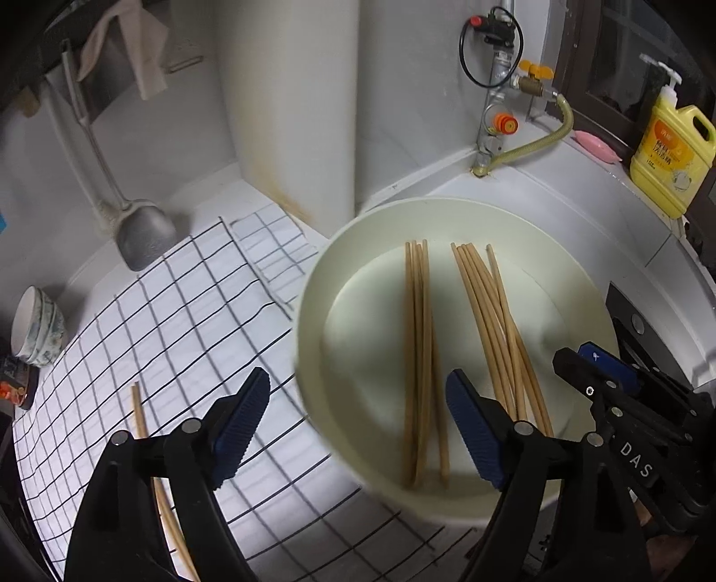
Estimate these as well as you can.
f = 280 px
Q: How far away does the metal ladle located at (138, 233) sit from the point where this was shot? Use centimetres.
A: around 27.4 cm
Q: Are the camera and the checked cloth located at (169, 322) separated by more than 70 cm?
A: no
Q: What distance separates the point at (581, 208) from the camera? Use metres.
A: around 0.336 m
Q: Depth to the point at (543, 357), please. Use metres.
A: around 0.223 m
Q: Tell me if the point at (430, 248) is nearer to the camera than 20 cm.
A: no
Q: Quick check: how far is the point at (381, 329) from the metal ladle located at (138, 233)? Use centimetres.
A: around 33.8 cm
